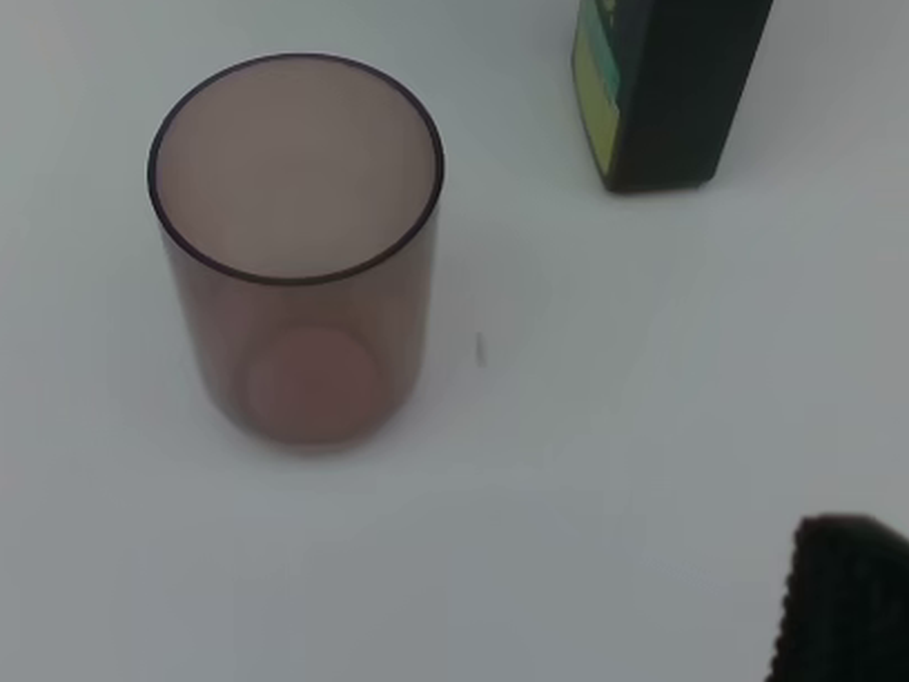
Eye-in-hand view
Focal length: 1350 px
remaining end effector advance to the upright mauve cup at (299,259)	0.249 m
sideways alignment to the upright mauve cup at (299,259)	0.008 m to the left
